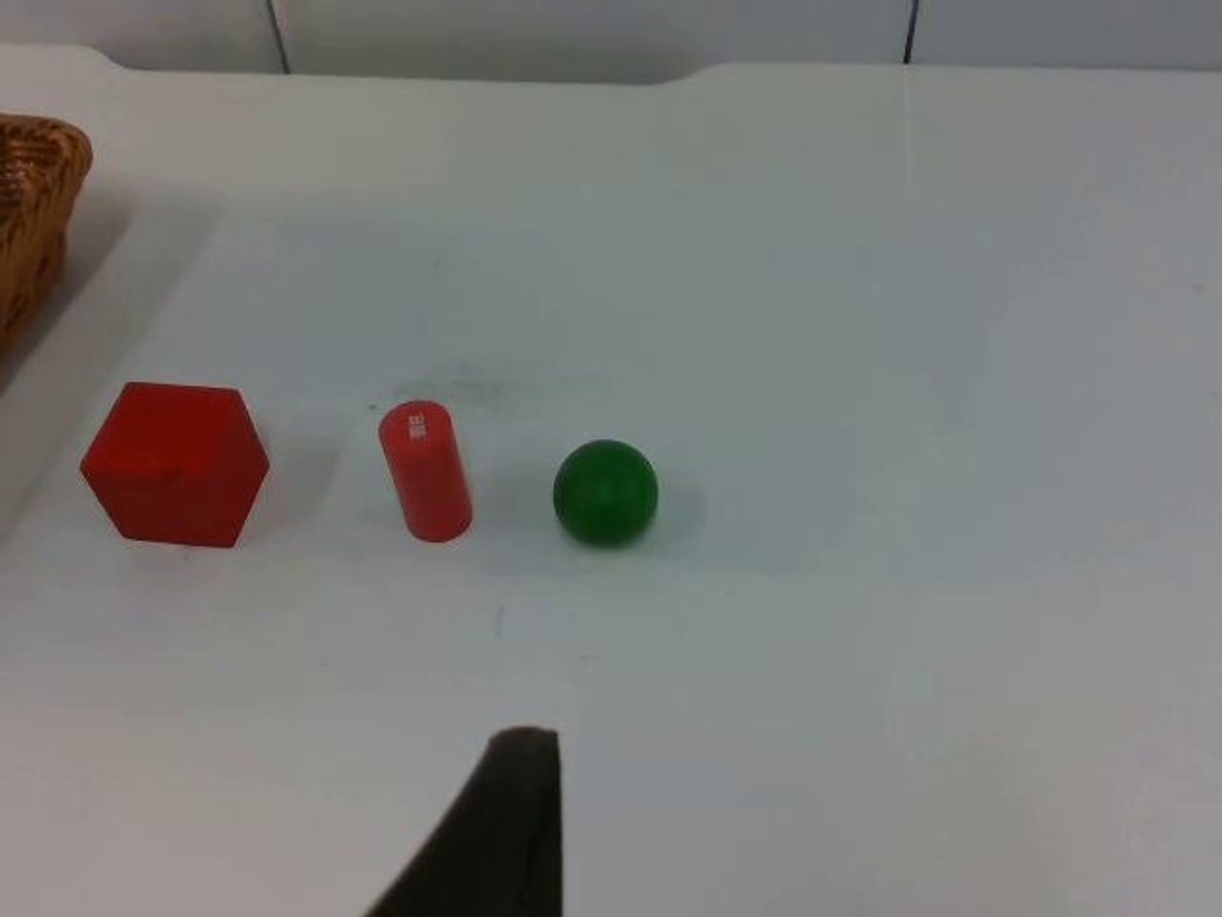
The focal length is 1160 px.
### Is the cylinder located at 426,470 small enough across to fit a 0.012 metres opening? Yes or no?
no

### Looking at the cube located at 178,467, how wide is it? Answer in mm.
~73 millimetres

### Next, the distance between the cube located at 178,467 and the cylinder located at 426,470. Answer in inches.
~3.8 inches

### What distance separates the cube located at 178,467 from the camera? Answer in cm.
~45.8 centimetres

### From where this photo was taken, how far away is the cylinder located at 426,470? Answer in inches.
~17.9 inches

